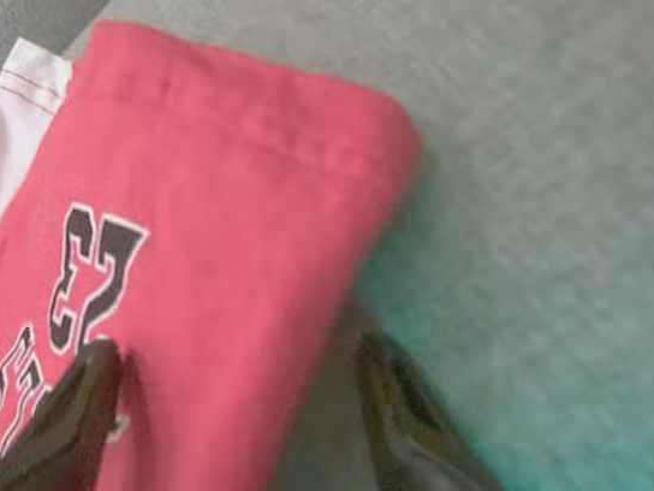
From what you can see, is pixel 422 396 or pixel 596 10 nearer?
pixel 422 396

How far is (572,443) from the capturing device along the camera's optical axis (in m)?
0.086

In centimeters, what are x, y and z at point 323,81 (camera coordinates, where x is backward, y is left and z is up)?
(-11.5, 0.1, 3.0)

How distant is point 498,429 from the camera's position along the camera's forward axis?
9.1cm

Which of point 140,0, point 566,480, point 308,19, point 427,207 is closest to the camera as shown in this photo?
point 566,480

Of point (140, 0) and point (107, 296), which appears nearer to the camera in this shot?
point (107, 296)

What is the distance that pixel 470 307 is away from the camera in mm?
101

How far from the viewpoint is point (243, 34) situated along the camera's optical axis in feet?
0.547

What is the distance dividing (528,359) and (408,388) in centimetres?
1.8

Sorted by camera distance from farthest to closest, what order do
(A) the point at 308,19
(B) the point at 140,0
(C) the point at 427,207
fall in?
(B) the point at 140,0 > (A) the point at 308,19 > (C) the point at 427,207

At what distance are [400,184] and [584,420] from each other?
0.046 meters

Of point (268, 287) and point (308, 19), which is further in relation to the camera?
point (308, 19)

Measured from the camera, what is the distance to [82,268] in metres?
0.125

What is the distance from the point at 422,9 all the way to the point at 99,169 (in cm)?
7.8

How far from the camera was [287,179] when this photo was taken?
107 mm

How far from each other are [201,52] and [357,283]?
0.060 m

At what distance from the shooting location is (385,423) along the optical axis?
8.6cm

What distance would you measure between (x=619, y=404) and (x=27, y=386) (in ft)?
0.375

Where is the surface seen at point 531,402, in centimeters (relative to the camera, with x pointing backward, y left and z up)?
(-9.1, -3.0, -2.3)

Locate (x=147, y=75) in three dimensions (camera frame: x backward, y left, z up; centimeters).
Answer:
(-13.1, 4.0, 3.8)

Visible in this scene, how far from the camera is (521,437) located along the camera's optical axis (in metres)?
0.090

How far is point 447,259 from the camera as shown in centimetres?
10.7

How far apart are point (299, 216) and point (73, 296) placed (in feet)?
0.187
